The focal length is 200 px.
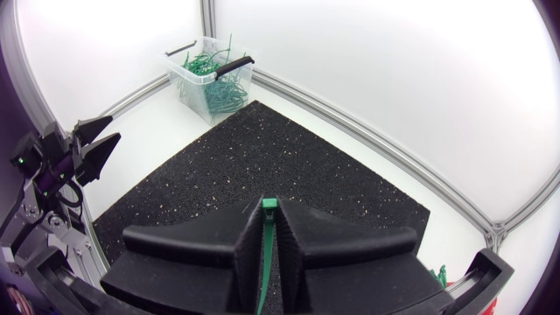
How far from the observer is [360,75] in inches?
18.26

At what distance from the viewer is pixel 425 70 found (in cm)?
33.0

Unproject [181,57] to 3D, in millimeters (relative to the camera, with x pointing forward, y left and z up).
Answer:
(565, 300, 301)

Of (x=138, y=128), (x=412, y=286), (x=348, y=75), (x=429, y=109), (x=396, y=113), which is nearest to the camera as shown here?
(x=412, y=286)

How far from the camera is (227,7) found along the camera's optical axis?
23.45 inches

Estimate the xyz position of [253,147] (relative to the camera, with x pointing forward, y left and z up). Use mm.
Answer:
(482, 45, 1)

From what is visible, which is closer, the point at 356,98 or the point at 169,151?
the point at 169,151

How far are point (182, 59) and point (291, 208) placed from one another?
2.176 feet

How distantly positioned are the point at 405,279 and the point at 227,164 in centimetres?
43.7

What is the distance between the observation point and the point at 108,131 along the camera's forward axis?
51.0cm

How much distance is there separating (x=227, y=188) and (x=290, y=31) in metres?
0.470

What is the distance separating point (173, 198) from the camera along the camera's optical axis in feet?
1.246

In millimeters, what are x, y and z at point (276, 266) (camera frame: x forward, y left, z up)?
(307, -9, -209)

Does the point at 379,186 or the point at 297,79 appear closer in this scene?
the point at 379,186

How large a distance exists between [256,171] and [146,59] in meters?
0.588

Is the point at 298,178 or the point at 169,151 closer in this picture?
the point at 298,178

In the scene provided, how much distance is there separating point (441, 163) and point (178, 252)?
0.625 m

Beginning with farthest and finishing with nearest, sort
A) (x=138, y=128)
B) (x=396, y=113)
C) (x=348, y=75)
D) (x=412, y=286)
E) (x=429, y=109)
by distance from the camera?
(x=138, y=128)
(x=348, y=75)
(x=396, y=113)
(x=429, y=109)
(x=412, y=286)

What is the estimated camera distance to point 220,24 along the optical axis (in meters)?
0.676

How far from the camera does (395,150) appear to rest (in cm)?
47.0

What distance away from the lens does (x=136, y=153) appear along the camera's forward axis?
46.0 cm

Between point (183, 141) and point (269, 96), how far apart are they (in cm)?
30.8

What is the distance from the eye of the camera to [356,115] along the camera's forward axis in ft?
1.777
